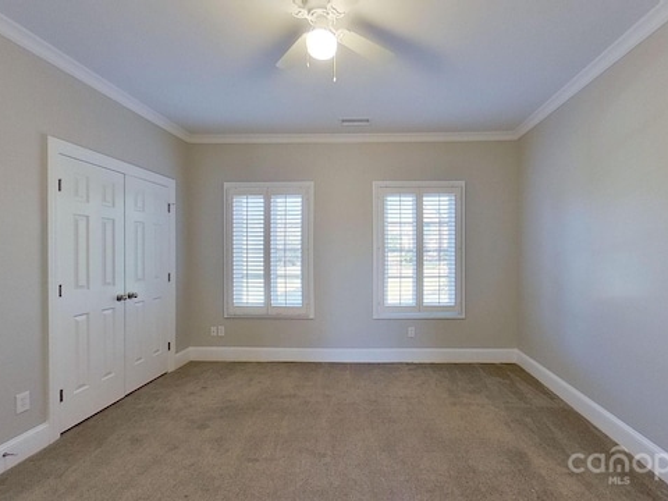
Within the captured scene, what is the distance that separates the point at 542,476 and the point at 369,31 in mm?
2939

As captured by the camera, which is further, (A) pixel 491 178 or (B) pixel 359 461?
(A) pixel 491 178

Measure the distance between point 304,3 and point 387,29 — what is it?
560mm

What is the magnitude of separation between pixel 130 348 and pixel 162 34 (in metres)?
2.72

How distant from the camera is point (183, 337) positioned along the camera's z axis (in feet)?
15.5

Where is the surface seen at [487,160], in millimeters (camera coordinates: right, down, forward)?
(1863, -1081, 4428)

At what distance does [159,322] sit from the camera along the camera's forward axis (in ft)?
13.9

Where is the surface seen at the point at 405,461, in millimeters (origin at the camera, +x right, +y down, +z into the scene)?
(473, 1362, 2429)

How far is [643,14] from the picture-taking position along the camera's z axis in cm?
207

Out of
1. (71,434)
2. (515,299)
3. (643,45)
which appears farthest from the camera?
(515,299)

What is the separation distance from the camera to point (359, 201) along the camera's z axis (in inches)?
180

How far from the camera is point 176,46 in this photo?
2.69 metres

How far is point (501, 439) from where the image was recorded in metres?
2.64

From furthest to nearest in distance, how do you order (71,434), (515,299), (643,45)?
(515,299), (71,434), (643,45)

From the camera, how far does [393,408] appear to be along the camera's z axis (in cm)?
324

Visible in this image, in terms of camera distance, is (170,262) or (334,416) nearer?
(334,416)

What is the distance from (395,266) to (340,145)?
1.60 meters

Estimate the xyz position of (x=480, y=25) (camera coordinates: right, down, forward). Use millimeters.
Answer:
(912, -1386, 2273)

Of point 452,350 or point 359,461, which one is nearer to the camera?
point 359,461

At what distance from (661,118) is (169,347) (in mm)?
4786

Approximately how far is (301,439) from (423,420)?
0.97 meters

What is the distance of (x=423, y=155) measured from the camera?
4.50 metres

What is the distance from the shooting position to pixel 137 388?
3.88 metres
